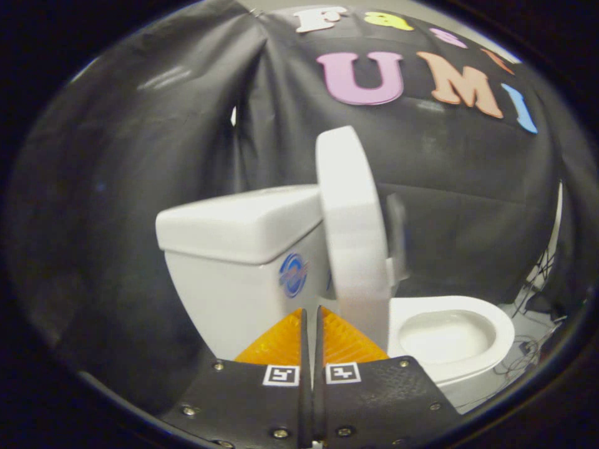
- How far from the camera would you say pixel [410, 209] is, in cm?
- around 62.1 centimetres
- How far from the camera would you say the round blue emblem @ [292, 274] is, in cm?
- around 15.6 centimetres
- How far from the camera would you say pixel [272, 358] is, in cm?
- around 7.7 centimetres
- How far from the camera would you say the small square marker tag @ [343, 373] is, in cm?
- around 5.9 centimetres
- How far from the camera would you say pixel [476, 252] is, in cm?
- around 55.5 centimetres
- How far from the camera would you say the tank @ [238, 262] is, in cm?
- around 13.6 centimetres
